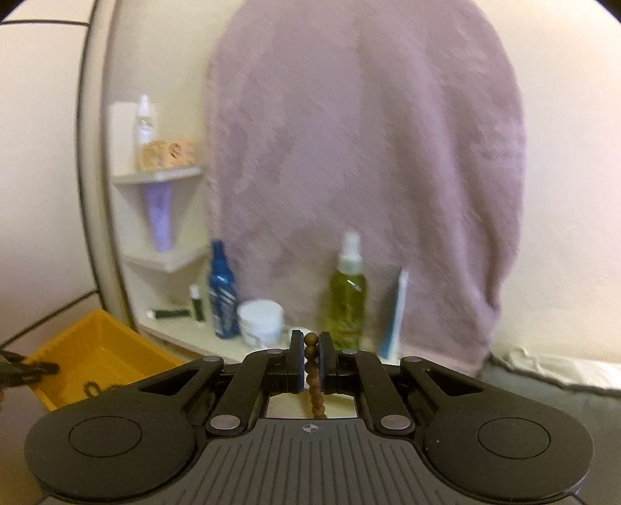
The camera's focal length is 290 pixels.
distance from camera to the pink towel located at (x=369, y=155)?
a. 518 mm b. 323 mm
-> b. 323 mm
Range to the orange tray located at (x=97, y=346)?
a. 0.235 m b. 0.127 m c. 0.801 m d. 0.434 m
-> d. 0.434 m
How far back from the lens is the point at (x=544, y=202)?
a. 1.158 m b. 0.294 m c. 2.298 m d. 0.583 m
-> b. 0.294 m
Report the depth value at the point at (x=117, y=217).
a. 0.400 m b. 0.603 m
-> a. 0.400 m
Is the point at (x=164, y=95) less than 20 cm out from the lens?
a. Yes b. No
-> b. No
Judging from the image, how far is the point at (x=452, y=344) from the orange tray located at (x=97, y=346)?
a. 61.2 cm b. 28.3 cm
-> a. 61.2 cm
